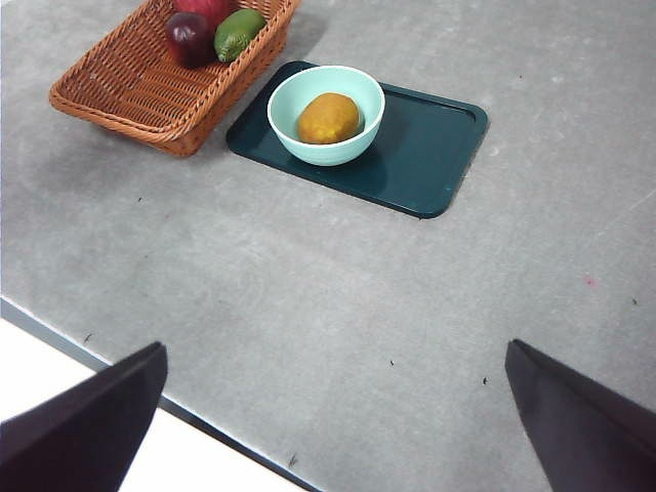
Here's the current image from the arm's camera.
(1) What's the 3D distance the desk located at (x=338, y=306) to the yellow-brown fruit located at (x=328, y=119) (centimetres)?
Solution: 19.5
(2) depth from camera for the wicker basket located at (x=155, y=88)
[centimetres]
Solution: 58.6
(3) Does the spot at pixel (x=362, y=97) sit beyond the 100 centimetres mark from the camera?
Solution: no
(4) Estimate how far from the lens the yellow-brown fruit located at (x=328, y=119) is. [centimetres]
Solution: 47.4
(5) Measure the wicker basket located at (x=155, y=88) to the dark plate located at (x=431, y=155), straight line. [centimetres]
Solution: 35.7
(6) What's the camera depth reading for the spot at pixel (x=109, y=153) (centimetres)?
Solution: 54.4
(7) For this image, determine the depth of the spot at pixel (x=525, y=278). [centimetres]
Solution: 41.4
